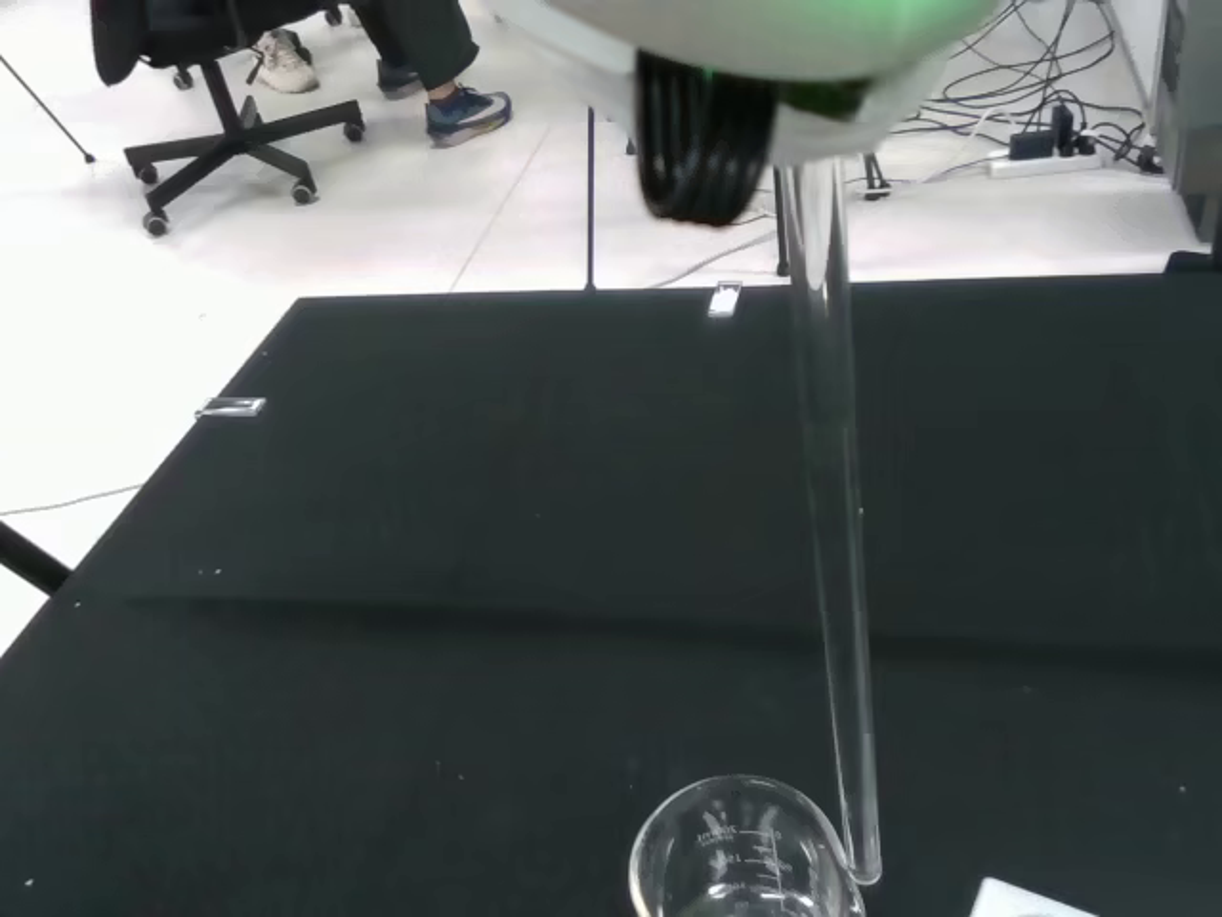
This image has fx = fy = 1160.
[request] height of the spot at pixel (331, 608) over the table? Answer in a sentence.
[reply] Its height is 0.0 in.
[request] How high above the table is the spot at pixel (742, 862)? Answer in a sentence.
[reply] Its height is 2.2 in.
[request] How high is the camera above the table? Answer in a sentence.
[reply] It's 16.7 in up.
